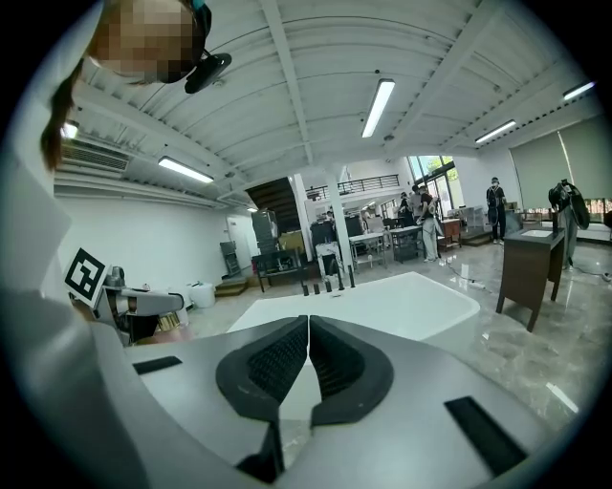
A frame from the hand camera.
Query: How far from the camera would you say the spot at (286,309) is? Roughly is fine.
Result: 1.0 m.
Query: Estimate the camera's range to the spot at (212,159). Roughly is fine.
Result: 2.1 m.
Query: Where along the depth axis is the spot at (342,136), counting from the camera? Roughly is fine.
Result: 2.4 m.
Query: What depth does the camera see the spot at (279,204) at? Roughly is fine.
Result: 4.3 m.
